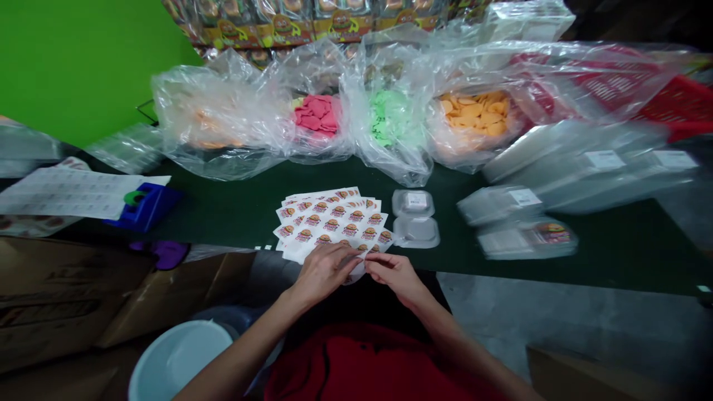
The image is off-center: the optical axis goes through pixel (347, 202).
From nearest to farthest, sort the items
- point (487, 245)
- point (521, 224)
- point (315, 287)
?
point (315, 287) → point (521, 224) → point (487, 245)

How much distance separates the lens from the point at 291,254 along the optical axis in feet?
1.302

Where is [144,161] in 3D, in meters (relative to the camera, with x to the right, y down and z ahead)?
(-0.612, -0.166, 0.535)

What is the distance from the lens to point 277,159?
554 millimetres

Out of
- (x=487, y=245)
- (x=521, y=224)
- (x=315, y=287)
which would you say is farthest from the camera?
(x=487, y=245)

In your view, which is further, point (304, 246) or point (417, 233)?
point (304, 246)

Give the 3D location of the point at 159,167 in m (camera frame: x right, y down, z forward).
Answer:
(-0.601, -0.148, 0.568)

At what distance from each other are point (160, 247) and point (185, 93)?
2.089 ft

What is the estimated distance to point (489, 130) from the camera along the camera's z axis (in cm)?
52.3

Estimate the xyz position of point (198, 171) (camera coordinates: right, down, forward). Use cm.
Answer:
(-44.3, -12.4, 53.1)

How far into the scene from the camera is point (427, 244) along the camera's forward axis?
368 millimetres

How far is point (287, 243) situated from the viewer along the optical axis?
1.343ft

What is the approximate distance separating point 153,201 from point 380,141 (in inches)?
25.35

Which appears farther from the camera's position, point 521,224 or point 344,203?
point 344,203

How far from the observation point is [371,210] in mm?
441

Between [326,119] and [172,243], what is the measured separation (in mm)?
771

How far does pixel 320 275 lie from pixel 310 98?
688 mm

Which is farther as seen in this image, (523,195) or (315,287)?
(523,195)

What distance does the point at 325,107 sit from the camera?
0.572m

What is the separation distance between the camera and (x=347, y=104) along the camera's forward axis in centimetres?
47.2

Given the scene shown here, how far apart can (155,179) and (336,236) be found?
1.972ft

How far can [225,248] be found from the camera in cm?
69.6

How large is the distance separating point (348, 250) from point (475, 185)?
0.429m
